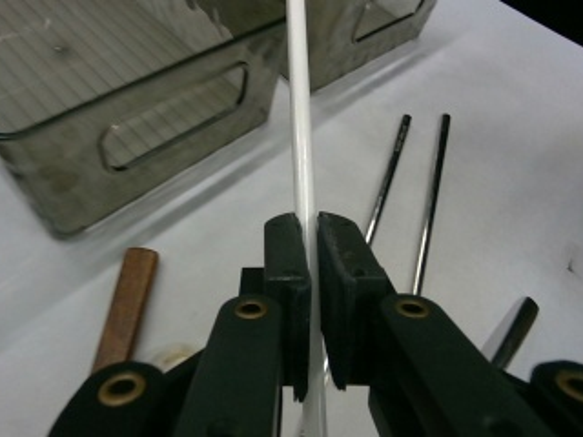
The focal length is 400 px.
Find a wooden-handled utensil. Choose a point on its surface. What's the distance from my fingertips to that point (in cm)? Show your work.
Where the fingertips would meet: at (310, 241), depth ≈ 11.2 cm
Wooden-handled utensil: at (126, 303), depth ≈ 17.5 cm
Ahead = object depth - fingertip depth = 17.5 - 11.2 = 6.3 cm
Right of the fingertips ≈ -7.6 cm
Down from the fingertips ≈ 3.1 cm
Total distance = √(ahead² + right² + down²) = √(6.3² + (-7.6)² + 3.1²) = 10.3 cm
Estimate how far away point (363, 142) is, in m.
0.266
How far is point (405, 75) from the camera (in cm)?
31.2
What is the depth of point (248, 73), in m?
0.203
